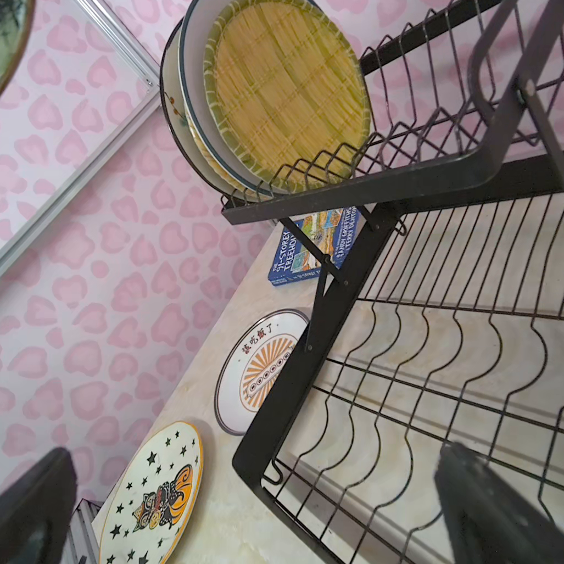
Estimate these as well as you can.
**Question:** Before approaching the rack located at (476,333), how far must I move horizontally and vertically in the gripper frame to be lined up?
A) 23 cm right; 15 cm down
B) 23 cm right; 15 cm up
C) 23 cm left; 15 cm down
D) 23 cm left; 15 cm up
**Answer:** A

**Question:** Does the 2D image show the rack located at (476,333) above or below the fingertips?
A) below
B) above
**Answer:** B

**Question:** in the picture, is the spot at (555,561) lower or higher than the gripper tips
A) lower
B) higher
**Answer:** A

